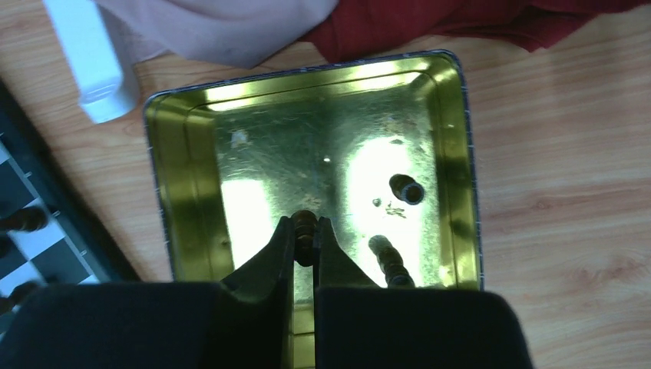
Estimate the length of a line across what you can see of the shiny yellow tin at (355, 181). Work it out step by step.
Real size: about 16.9 cm
Endpoints: (161, 206), (472, 167)
Apparent size = sqrt((472 - 161)^2 + (206 - 167)^2) = 313 px
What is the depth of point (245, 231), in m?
0.23
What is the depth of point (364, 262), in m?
0.23
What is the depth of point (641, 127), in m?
0.21
